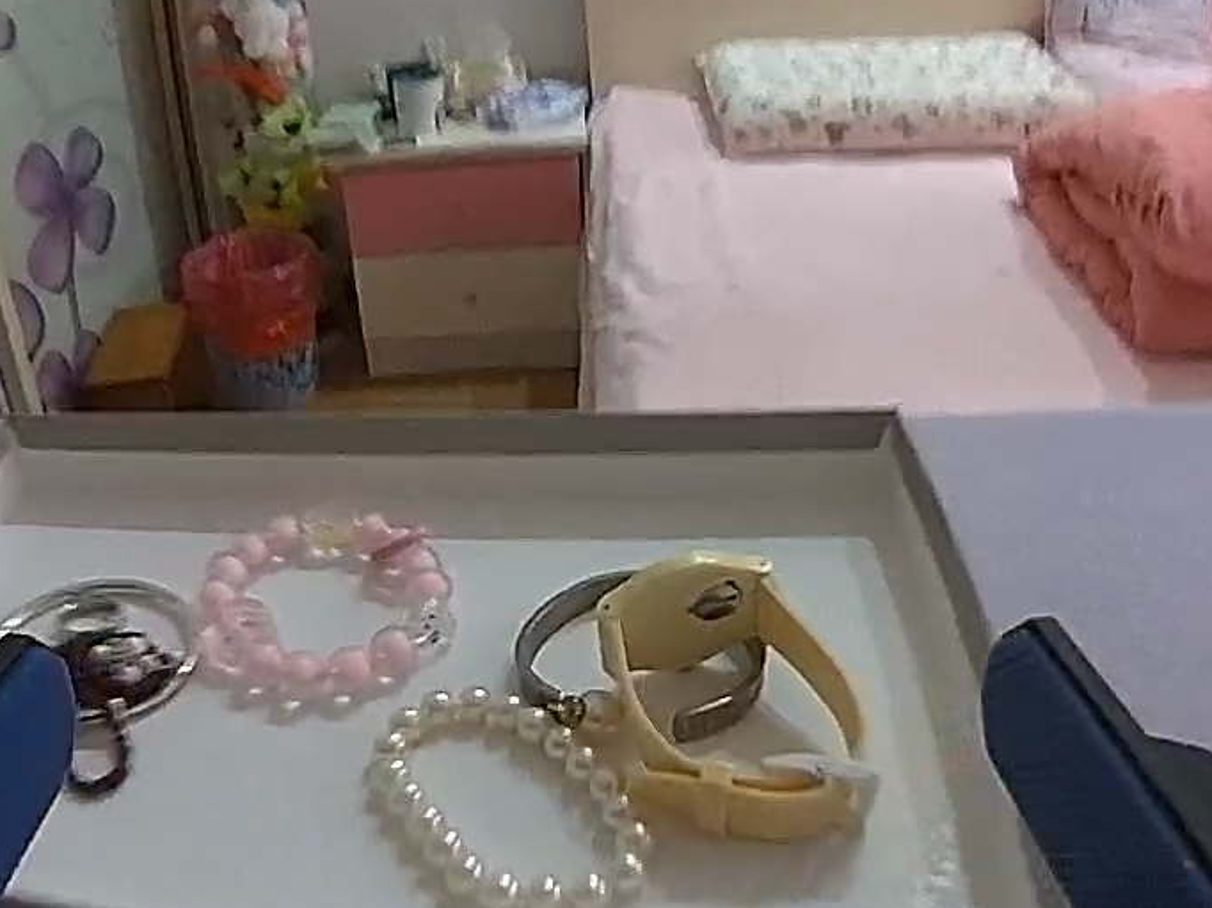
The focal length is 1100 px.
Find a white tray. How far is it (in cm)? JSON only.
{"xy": [242, 873], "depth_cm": 23.0}
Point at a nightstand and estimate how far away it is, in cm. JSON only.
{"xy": [468, 223], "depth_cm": 197.4}
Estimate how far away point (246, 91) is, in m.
2.08
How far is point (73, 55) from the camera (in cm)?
179.8
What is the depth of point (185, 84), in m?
2.18
